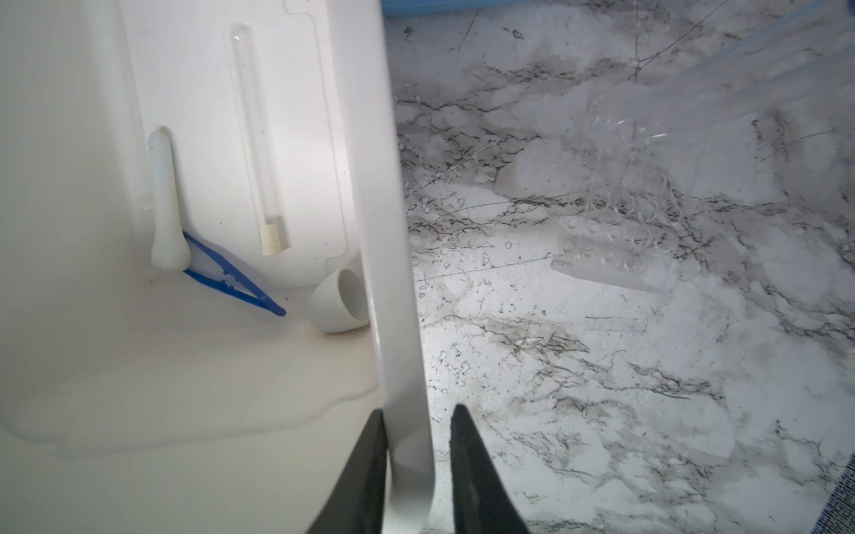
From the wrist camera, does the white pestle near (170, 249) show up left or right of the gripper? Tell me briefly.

Left, that's it.

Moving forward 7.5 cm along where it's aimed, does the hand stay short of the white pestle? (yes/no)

Yes

